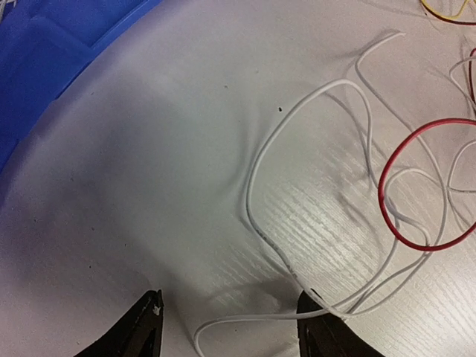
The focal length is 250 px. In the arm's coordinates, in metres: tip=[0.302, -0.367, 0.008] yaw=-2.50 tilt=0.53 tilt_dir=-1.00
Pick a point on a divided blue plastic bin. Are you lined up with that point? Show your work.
Divided blue plastic bin: pixel (52, 39)
Where the gripper would land: (229, 303)
Error right in the image ≈ -0.055 m
Error up in the image ≈ 0.090 m
Image right, in the arm's axes = (cos(yaw), sin(yaw)) = (cos(-2.50), sin(-2.50)) = (-0.801, -0.598)
Image up, in the arm's axes = (-sin(yaw), cos(yaw)) = (0.598, -0.801)
Move = error right × image right + error up × image up = -0.055 × (-0.801, -0.598) + 0.090 × (0.598, -0.801) = (0.098, -0.039) m
New position = tip + move = (0.302, -0.367) + (0.098, -0.039) = (0.400, -0.406) m
Length of the move = √(0.098² + (-0.039)²) = 0.105 m
Lined up (within 0.02 m)? 0.105 ≥ 0.02, so no
